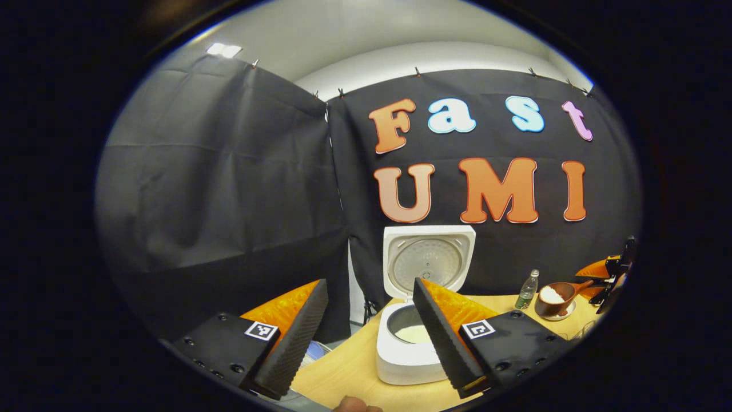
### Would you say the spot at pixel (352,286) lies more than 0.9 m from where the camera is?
yes

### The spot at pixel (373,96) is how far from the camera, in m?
The depth is 0.992 m.

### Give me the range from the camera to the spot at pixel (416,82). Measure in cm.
About 81.6 cm from the camera.

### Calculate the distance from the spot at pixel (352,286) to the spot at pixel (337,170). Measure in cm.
Close to 91.9 cm.

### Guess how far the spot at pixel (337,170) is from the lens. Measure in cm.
It's 113.0 cm away.

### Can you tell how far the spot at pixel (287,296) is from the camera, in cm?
Depth: 10.9 cm.

